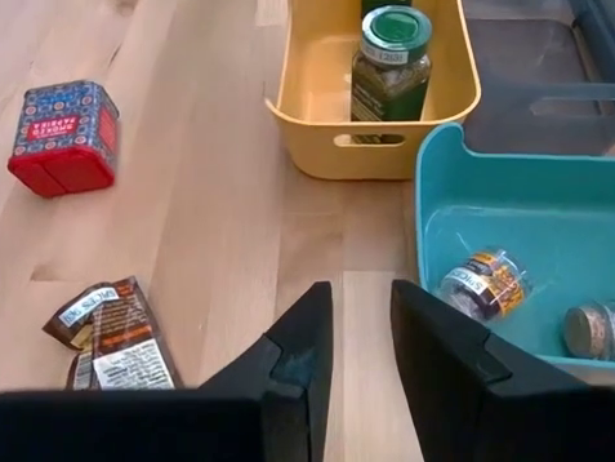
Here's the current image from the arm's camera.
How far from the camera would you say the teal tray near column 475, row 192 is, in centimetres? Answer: About 31.3 cm.
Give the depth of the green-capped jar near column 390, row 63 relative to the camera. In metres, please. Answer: I'd say 0.270 m.
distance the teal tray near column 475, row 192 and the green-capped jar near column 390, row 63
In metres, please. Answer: It's about 0.116 m.
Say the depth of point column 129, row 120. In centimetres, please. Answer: Approximately 40.5 cm.
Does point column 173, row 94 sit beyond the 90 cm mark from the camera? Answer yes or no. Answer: no
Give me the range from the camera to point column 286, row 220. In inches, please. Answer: The camera is 13.1 in from point column 286, row 220.
